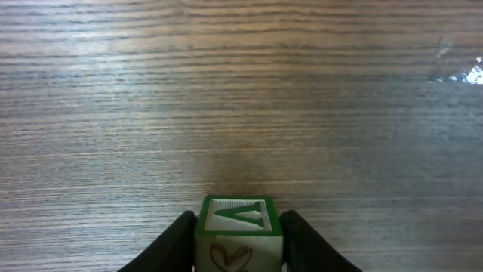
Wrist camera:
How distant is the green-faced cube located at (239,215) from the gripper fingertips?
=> 0.007 meters
